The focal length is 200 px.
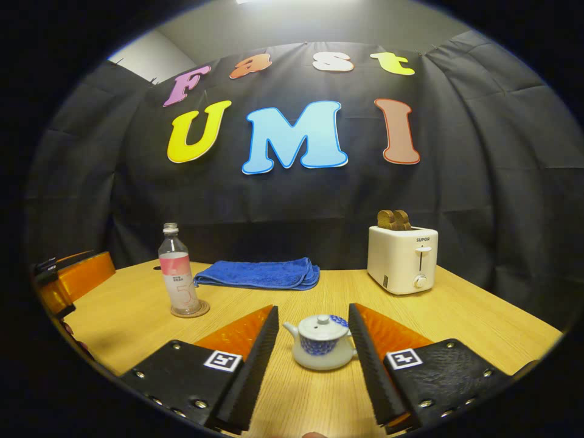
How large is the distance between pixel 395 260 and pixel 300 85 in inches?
30.09

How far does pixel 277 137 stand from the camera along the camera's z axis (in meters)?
0.610

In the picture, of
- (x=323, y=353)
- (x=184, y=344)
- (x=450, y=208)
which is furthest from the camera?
(x=450, y=208)

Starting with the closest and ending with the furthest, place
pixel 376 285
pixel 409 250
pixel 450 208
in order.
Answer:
pixel 409 250 < pixel 376 285 < pixel 450 208

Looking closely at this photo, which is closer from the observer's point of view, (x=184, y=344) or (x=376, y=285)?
(x=184, y=344)

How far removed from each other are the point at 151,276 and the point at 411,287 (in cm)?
74.4

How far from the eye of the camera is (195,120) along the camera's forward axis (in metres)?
0.627

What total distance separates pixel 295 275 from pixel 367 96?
2.450 feet

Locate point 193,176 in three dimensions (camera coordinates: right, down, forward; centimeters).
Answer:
(-36.6, -17.8, 63.6)

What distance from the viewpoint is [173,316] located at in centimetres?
29.1

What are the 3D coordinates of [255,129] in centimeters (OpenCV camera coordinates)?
(-13.9, -36.3, 62.4)

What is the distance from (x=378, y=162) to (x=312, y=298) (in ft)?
1.644

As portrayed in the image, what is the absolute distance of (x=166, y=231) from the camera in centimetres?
29.7

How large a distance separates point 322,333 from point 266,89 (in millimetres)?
870

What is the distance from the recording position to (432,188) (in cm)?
53.8

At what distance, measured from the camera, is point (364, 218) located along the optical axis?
1.885 ft

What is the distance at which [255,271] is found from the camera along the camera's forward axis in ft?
1.730

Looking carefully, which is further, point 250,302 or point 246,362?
point 250,302

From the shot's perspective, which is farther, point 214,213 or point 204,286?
point 214,213

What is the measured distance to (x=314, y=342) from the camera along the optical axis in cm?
16.3

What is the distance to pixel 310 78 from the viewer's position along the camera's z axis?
0.593 metres

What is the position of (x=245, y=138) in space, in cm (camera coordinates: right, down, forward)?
(-17.1, -32.3, 62.7)

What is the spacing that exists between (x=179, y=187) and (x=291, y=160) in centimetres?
42.8
